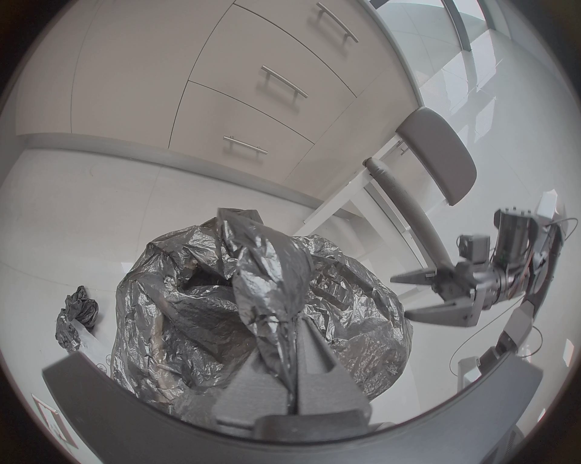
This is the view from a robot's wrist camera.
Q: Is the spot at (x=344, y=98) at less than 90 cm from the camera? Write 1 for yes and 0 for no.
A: 1
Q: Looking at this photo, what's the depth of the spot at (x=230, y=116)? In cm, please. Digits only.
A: 36.9
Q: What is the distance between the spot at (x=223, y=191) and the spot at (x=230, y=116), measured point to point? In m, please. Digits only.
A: 0.295
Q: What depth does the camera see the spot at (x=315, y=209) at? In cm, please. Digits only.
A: 97.4
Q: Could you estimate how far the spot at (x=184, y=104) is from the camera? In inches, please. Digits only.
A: 11.5
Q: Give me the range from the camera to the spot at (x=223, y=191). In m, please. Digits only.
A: 0.589
